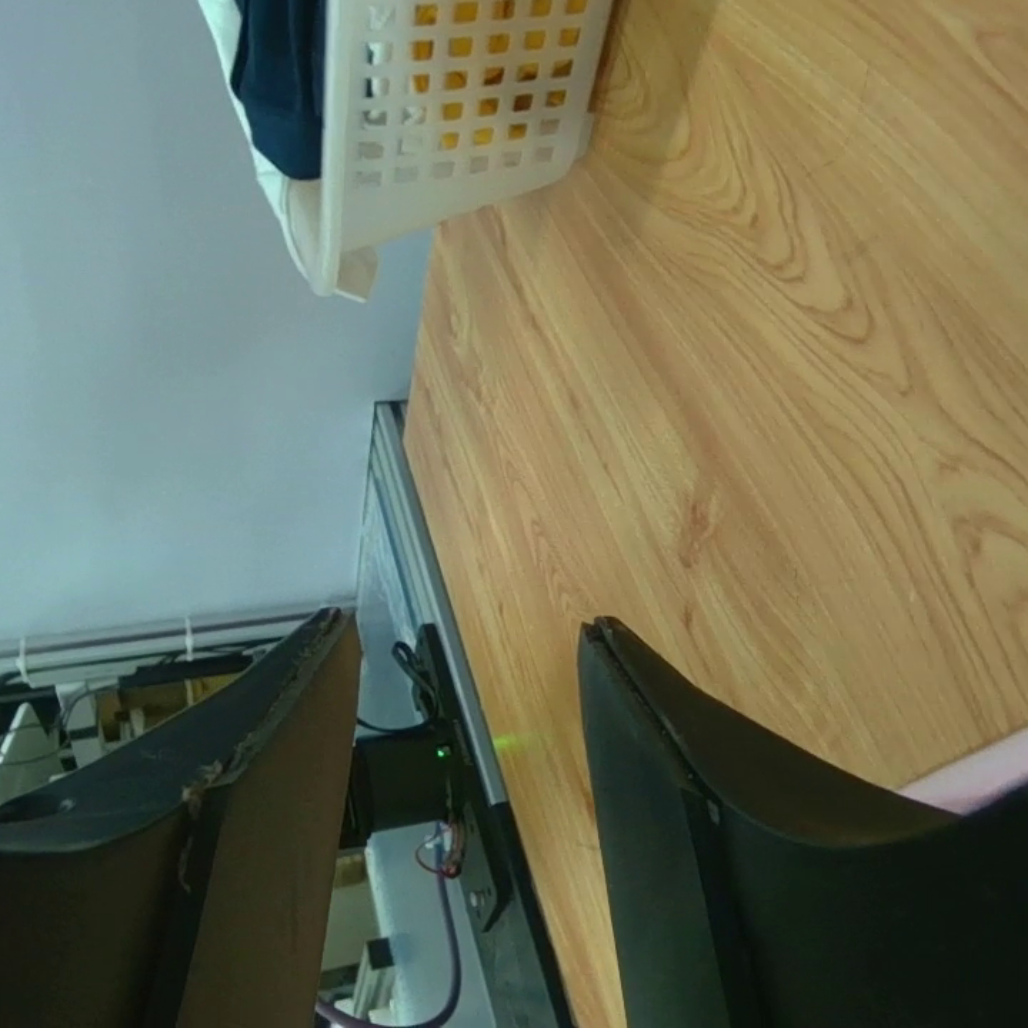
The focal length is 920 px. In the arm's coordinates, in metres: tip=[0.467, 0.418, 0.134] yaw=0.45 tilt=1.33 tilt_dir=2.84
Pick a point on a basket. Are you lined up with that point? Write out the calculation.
Basket: at (457, 76)
Where the gripper would land if lowered straight down: (1010, 562)
Offset right in the image ≈ -0.160 m
Offset up in the image ≈ 0.132 m
Image right, in the arm's axes = (cos(yaw), sin(yaw)) = (cos(0.45), sin(0.45)) = (0.900, 0.435)
Image up, in the arm's axes = (-sin(yaw), cos(yaw)) = (-0.435, 0.900)
Move = offset right * image right + offset up * image up = -0.160 * (0.900, 0.435) + 0.132 * (-0.435, 0.900) = (-0.201, 0.049) m
New position = tip + move = (0.467, 0.418) + (-0.201, 0.049) = (0.266, 0.467) m
Distance to move = sqrt((-0.201)^2 + 0.049^2) = 0.207 m
Lined up (within 0.02 m)? 0.207 >= 0.02, so no
